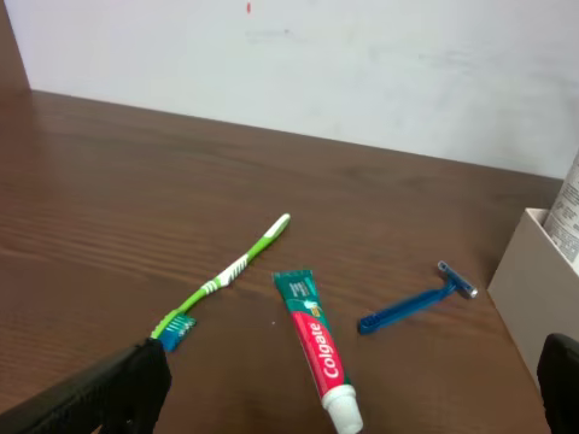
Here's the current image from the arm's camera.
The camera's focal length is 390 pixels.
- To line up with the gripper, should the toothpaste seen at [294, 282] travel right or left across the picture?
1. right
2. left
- 1
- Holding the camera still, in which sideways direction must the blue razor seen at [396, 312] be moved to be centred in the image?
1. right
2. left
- 2
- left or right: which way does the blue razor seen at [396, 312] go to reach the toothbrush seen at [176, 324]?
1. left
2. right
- 1
